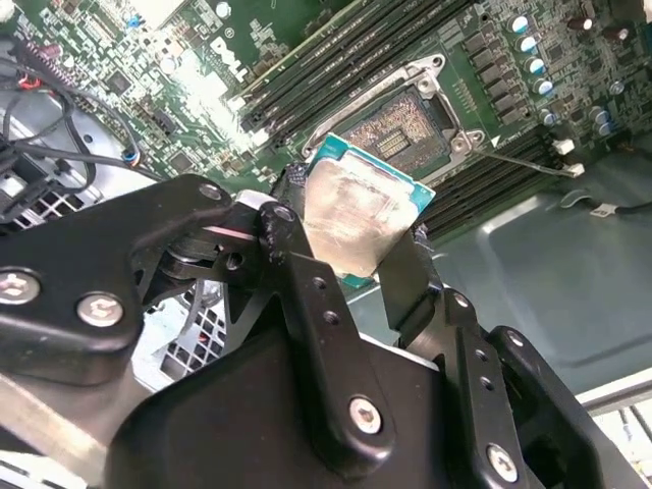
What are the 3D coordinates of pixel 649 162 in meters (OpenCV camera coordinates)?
(0.197, -0.049, 0.242)

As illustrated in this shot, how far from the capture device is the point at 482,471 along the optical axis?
0.206 feet

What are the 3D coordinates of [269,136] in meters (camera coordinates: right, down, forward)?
(-0.033, -0.065, 0.245)

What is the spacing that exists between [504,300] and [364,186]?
0.149m

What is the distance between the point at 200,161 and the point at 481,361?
230mm

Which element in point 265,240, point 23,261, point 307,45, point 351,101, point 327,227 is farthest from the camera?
point 351,101

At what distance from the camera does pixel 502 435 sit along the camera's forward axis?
2.85 inches

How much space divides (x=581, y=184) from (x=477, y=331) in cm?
21.2

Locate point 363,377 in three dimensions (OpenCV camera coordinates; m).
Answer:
(0.007, 0.023, 0.069)

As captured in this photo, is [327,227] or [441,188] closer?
[327,227]

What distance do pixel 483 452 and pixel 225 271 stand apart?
0.234 feet

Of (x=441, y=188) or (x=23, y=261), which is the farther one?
(x=441, y=188)

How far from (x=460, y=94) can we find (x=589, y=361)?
16.2cm

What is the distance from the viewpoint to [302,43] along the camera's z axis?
0.743 feet

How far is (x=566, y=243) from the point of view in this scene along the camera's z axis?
9.65 inches

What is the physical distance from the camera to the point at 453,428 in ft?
0.242

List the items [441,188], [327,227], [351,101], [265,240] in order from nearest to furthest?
1. [265,240]
2. [327,227]
3. [351,101]
4. [441,188]

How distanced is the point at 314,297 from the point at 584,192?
251 millimetres

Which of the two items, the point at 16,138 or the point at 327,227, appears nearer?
the point at 327,227

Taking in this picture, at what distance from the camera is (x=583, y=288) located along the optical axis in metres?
0.217

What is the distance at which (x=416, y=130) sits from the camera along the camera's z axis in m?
0.253

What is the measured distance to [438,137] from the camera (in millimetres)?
256

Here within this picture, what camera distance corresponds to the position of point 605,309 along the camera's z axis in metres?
0.202
